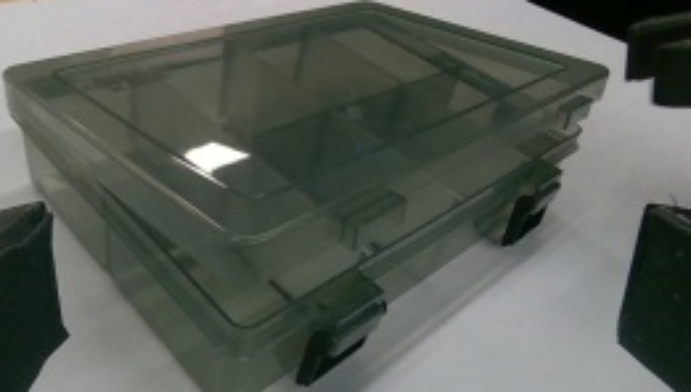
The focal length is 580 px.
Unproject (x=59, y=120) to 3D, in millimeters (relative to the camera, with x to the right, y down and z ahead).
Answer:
(-91, -24, 175)

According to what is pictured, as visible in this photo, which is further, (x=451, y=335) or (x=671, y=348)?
(x=451, y=335)

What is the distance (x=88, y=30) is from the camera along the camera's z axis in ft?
1.072

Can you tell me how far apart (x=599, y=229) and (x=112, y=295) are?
0.726ft

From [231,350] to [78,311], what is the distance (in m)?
0.069

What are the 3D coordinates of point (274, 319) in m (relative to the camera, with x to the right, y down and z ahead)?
(-0.018, 0.031, 0.142)

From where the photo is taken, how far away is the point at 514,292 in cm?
23.4

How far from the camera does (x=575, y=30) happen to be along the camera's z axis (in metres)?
0.513

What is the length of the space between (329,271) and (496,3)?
433 mm

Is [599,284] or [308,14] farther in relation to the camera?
[308,14]

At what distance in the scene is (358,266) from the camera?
161 mm

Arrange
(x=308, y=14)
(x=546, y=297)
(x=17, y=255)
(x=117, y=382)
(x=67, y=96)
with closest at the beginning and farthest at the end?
1. (x=17, y=255)
2. (x=117, y=382)
3. (x=67, y=96)
4. (x=546, y=297)
5. (x=308, y=14)

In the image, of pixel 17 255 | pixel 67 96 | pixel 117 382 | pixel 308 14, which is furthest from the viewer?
pixel 308 14

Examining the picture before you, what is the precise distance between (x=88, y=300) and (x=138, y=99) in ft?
0.269

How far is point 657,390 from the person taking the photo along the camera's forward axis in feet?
0.695

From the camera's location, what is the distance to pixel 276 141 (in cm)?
21.2

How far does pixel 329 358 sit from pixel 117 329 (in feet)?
0.221

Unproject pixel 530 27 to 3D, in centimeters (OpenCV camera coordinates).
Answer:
(14.9, -13.7, 49.6)

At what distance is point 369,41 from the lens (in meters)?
0.311

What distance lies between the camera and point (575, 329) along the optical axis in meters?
0.227

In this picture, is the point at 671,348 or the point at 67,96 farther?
the point at 67,96

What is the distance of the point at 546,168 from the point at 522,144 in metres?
0.016

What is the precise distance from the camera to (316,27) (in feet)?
0.969
